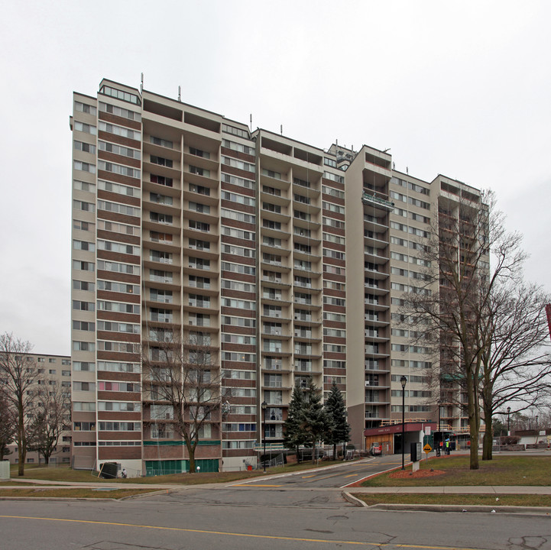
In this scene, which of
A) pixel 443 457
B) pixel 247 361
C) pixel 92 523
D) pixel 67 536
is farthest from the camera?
pixel 247 361

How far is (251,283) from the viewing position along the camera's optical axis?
228 feet

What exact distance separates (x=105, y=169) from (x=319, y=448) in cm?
4214

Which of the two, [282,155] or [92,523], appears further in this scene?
[282,155]

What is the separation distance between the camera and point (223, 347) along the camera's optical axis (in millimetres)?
65250

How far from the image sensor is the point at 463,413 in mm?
78188

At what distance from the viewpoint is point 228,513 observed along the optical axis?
15.7m

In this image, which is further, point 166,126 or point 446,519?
point 166,126

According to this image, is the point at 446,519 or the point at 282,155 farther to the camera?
the point at 282,155

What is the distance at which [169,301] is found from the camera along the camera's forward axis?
63.8 meters

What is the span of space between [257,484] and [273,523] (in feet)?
52.5

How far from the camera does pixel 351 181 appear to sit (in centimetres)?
7988

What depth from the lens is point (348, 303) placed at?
76.9 metres

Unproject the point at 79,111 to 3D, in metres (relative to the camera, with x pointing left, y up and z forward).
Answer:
(23.30, 19.45, 60.06)

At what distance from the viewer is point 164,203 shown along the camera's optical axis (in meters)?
65.0

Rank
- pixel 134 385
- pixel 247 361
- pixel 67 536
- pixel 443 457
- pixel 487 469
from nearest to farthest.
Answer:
pixel 67 536
pixel 487 469
pixel 443 457
pixel 134 385
pixel 247 361

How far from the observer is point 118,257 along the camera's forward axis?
58.8 metres

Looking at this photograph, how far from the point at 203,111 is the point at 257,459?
150ft

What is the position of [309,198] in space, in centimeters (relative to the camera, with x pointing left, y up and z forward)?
(-515, 1164, 7750)

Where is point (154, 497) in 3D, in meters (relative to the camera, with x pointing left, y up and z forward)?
(5.53, -10.21, 23.20)

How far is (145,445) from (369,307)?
3709cm

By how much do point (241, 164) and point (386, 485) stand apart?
5664cm

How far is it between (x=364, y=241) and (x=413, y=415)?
2683 centimetres
